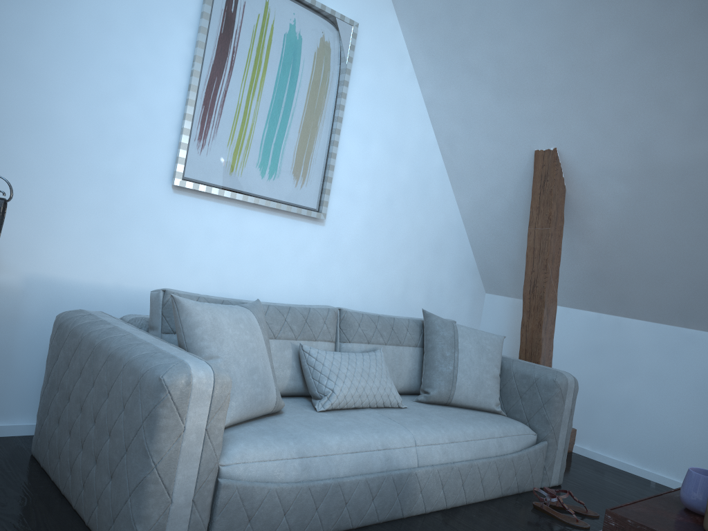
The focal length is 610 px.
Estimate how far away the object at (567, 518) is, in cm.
281.9
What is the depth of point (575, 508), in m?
2.90
